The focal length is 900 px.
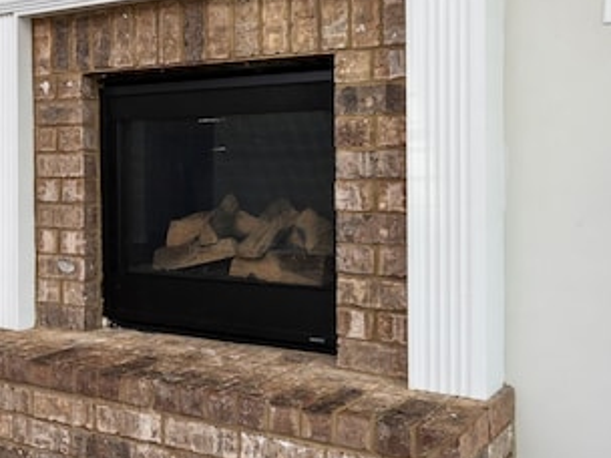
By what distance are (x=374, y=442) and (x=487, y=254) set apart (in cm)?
43

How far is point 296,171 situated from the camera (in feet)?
7.22

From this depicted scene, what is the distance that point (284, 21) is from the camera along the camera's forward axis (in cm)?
207

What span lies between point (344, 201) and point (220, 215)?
438 millimetres

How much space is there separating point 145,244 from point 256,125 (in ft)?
1.59

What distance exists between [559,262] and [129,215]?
3.70 feet

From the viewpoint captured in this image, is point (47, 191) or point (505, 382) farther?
point (47, 191)

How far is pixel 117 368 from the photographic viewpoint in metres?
2.04

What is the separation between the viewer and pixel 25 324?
2478 mm

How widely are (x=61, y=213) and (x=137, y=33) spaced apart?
0.56m

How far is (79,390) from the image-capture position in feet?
6.76

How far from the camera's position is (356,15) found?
1990mm

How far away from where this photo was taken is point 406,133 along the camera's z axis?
1898mm

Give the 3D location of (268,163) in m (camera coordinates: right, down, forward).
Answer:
(-0.09, -0.16, 2.24)

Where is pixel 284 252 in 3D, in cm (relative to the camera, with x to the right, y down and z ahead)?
(-5, 6, 226)

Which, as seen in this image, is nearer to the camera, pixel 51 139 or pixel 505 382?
pixel 505 382

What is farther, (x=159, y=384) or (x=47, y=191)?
(x=47, y=191)

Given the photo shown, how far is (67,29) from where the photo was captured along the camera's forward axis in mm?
2411

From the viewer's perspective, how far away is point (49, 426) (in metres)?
2.12

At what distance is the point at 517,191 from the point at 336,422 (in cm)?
62

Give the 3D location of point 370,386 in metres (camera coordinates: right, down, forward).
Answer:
(0.13, 0.32, 1.94)
